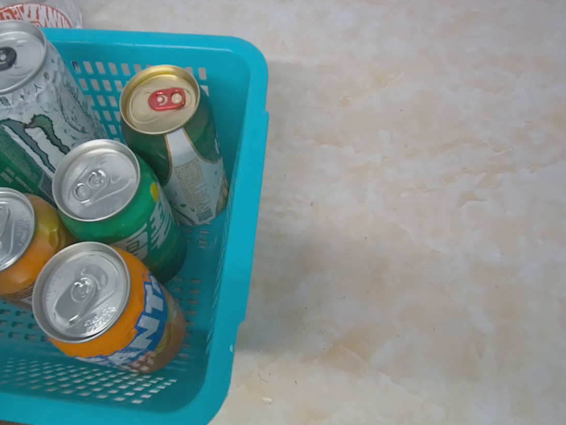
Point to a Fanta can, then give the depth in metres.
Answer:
(109,313), 0.171 metres

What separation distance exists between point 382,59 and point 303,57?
84mm

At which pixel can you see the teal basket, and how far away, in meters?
(66, 410), 0.159 meters

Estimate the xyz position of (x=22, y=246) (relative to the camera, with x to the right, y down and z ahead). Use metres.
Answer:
(-0.149, 0.018, 0.184)

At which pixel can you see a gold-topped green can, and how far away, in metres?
[173, 142], 0.229 metres

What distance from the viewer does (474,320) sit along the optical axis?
0.948ft

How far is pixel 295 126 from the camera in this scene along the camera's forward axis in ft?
1.214

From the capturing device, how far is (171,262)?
267 mm

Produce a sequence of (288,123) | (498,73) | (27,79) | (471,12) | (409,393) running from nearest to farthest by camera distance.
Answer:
(27,79), (409,393), (288,123), (498,73), (471,12)

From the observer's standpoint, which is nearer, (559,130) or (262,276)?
(262,276)

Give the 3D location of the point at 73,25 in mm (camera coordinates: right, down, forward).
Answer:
(-236, -192, 400)

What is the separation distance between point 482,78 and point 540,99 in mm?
57

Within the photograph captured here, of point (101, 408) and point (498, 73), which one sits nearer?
point (101, 408)

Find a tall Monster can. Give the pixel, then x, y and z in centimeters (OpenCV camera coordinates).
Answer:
(18, 83), at (-14.9, -6.6, 19.3)

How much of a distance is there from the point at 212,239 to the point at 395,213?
6.62 inches

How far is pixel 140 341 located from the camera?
0.191 meters

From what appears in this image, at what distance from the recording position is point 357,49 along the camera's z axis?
41.6cm

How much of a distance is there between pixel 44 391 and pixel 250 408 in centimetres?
14.4

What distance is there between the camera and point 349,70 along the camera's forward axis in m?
0.402

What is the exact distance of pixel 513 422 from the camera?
257 millimetres

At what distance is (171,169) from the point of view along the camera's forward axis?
0.242m
